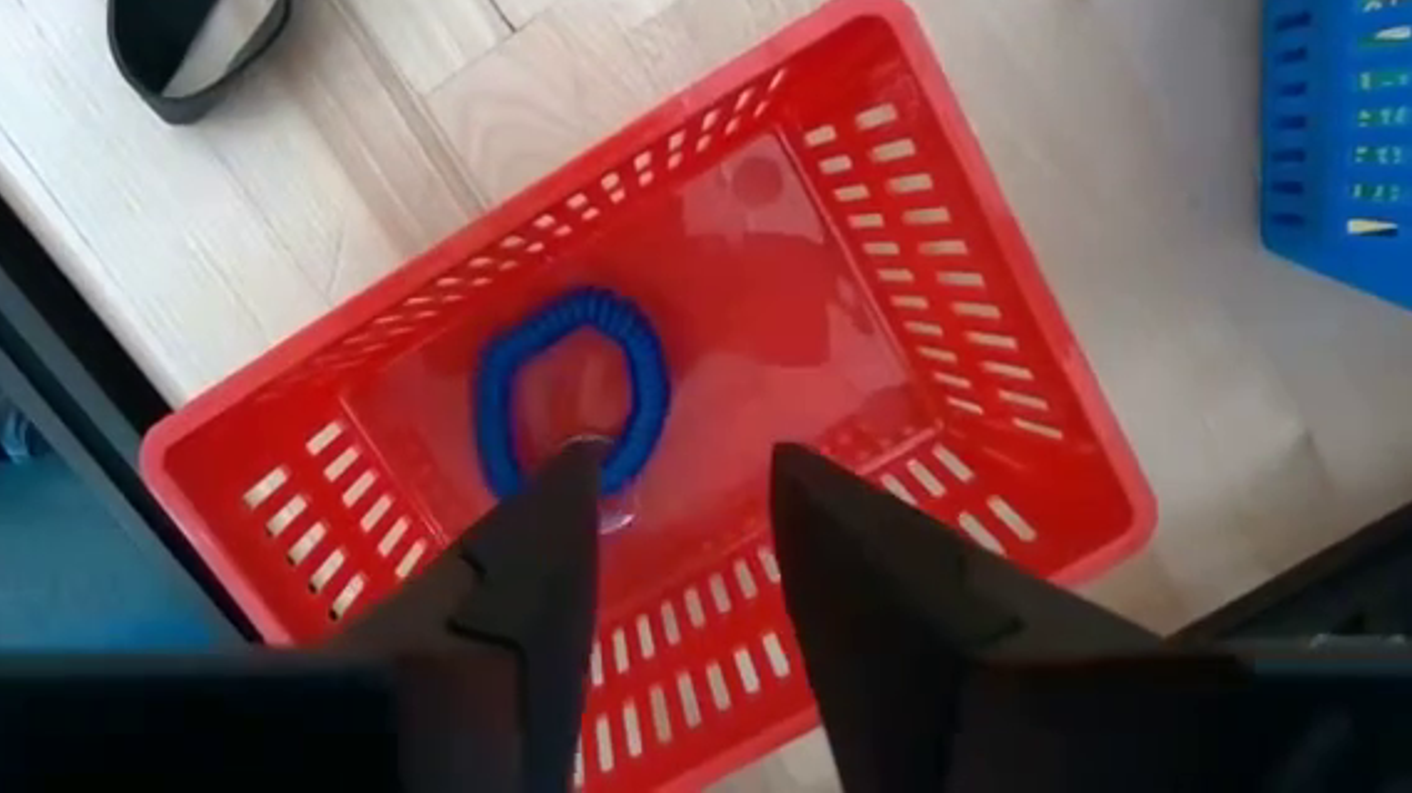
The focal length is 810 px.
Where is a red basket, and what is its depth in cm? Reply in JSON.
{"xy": [958, 299], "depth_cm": 16.1}
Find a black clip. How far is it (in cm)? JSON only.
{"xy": [202, 1], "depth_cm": 17.8}
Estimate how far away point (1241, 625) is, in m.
0.206
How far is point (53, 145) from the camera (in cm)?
18.6
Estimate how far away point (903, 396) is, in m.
0.198
